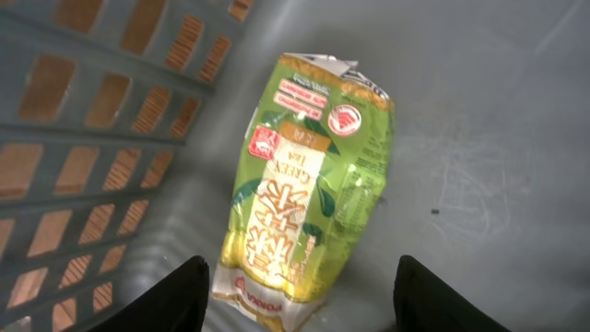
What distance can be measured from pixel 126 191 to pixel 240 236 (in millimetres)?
71

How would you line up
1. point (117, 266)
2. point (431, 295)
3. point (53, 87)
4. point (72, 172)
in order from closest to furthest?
point (431, 295) → point (53, 87) → point (72, 172) → point (117, 266)

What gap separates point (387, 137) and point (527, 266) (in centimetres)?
9.5

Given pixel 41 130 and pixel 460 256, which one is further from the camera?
pixel 460 256

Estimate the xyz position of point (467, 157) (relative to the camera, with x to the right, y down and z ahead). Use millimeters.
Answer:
(86, -5, 150)

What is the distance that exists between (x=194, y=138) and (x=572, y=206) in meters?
0.200

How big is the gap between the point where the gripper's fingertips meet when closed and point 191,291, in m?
0.031

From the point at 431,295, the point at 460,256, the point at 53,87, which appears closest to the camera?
the point at 431,295

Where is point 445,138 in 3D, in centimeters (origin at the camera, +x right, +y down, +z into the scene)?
(7.6, -1.4, 15.3)

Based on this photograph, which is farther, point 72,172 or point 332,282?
point 332,282

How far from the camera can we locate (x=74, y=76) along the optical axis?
0.359 ft

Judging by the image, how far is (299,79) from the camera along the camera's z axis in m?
0.133

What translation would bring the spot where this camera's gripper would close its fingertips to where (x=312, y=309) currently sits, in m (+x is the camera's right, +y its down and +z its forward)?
(0.010, 0.040, 0.059)

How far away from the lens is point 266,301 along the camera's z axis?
0.150 meters

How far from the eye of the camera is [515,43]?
14.1 cm

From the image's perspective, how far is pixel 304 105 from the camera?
0.439ft

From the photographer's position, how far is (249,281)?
152 millimetres

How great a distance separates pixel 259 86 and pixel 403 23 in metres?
0.086

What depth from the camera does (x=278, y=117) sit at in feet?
0.453

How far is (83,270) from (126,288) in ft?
0.138

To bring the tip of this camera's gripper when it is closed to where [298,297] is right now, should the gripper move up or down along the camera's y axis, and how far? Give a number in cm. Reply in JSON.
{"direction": "down", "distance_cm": 3.0}

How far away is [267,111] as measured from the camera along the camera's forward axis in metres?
0.140

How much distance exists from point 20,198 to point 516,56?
22.7 centimetres

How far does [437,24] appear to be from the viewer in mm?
150

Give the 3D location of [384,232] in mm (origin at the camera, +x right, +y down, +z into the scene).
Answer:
(48, 36, 164)

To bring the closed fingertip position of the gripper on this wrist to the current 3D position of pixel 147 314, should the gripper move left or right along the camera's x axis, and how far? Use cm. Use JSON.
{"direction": "left", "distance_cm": 3.0}

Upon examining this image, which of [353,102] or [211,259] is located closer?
[353,102]
